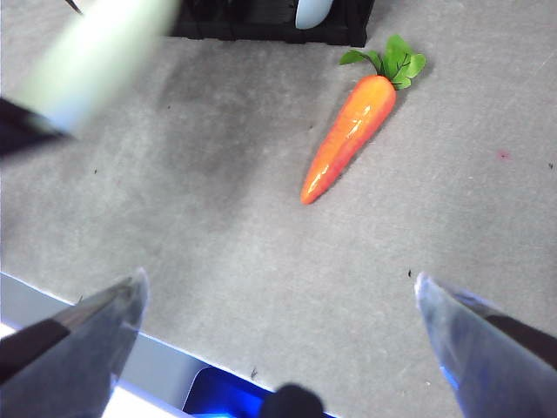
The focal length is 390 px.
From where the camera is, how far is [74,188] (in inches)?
19.50

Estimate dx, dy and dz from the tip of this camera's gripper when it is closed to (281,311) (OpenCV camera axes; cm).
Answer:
(-0.3, 7.0, 22.9)

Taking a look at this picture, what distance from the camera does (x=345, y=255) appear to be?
361mm

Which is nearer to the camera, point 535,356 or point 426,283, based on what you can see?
point 535,356

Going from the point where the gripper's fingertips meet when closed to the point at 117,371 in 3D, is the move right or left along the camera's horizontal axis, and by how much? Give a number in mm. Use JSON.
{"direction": "left", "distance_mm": 47}

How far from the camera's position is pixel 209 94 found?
18.82 inches

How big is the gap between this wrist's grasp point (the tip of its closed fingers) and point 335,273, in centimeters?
23.2

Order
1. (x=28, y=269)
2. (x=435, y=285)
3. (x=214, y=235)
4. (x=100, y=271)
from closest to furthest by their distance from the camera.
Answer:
(x=435, y=285), (x=214, y=235), (x=100, y=271), (x=28, y=269)

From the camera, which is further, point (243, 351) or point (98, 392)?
point (243, 351)

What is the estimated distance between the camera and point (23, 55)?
0.632 meters

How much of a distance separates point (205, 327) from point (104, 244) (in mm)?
167

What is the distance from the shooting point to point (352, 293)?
13.71 inches

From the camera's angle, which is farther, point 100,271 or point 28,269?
point 28,269

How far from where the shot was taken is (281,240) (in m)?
0.386

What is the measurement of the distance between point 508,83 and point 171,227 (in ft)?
1.201

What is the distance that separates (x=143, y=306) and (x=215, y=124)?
35.9 centimetres

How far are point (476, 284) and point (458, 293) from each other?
0.231 metres

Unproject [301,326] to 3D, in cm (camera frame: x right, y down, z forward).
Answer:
(1.4, 10.6, 35.3)

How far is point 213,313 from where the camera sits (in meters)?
0.382

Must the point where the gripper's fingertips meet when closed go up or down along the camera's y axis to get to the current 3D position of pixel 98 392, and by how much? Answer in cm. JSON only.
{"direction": "down", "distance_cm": 2.2}

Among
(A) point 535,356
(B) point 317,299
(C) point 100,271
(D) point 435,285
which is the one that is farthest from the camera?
(C) point 100,271

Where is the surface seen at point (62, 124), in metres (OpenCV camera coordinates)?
(-0.307, -0.115, 0.543)

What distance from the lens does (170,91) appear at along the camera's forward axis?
19.70 inches

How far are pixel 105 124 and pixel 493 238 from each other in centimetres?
47.0

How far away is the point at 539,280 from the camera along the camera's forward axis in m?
0.307

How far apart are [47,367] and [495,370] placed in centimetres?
10.1

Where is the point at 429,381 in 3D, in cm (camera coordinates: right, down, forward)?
(11.2, 13.6, 30.8)
